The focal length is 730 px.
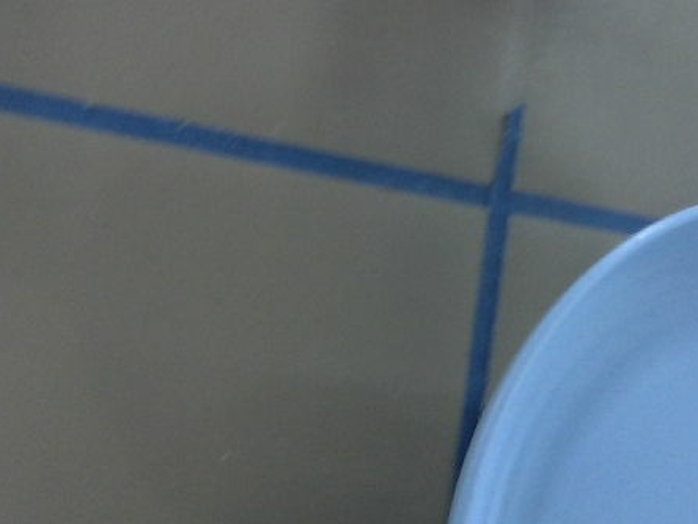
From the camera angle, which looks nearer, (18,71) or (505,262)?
(18,71)

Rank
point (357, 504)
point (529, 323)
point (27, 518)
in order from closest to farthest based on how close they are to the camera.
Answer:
point (27, 518)
point (357, 504)
point (529, 323)

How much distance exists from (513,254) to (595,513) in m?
0.13

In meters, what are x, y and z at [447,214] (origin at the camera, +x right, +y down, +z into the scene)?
(0.041, -0.019, 0.300)

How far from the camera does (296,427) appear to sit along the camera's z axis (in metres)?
0.28

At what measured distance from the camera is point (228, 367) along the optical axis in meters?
0.28

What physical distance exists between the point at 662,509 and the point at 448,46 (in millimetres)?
198

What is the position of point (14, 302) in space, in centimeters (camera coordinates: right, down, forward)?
(-11.7, 1.4, 26.4)

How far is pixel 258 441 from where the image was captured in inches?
10.88

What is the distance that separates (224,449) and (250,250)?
2.91 inches

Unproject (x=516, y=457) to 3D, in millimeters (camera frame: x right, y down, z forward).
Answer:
(41, 48, 179)

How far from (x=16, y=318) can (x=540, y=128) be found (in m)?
0.22

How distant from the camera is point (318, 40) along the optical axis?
29.5 cm

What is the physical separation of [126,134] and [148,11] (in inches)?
1.93

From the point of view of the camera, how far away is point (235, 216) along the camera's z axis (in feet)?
0.93

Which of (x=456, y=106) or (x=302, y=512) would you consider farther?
(x=456, y=106)

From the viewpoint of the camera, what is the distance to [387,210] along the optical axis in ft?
0.97

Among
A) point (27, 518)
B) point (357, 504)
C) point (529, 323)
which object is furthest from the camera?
point (529, 323)

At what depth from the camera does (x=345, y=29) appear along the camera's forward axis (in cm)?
29.8

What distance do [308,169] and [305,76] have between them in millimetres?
38

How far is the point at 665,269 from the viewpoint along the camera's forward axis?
7.36 inches

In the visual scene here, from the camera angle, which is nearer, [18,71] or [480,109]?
[18,71]

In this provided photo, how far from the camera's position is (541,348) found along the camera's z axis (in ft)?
0.57
